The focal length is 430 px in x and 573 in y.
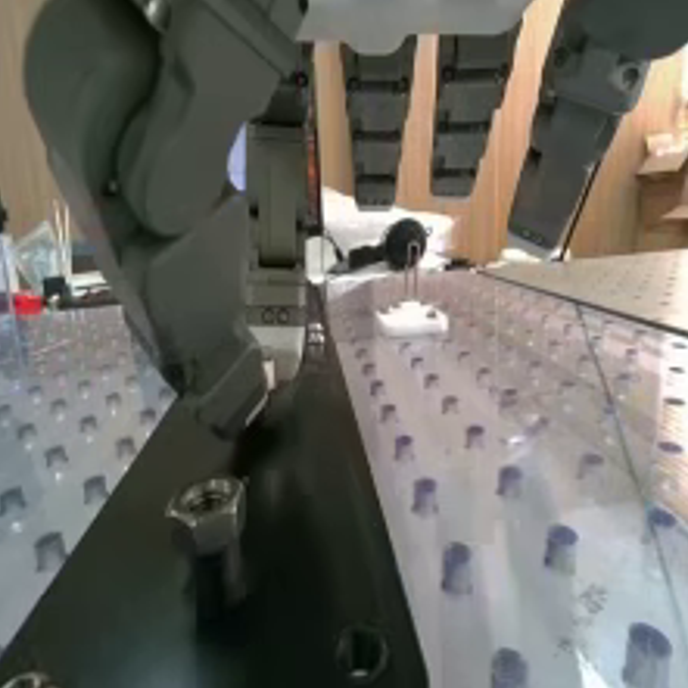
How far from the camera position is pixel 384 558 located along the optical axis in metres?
0.08

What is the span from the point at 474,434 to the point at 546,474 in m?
0.03

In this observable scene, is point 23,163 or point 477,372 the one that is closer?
point 477,372

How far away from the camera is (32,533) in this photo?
114mm

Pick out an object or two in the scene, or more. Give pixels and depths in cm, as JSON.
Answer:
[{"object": "small white fixture", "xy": [412, 319], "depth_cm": 26.4}, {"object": "shiny hexagonal nut", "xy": [210, 502], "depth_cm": 7.9}]

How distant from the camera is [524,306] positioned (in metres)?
0.31

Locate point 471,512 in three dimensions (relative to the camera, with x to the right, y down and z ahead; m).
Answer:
(0.032, 0.032, 0.107)

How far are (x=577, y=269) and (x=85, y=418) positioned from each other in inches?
17.95

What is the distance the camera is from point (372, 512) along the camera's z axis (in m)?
0.10

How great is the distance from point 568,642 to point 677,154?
11.284 feet

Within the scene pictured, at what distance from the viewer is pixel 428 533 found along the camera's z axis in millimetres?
101

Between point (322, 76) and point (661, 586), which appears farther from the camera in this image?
point (322, 76)

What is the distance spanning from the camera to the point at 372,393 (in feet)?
0.60

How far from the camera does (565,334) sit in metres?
0.23

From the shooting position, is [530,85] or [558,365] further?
[530,85]

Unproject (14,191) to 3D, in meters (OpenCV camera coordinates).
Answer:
(-1.941, -0.676, 2.516)

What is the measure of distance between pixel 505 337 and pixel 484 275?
0.23 meters

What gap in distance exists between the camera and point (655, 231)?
2818 mm
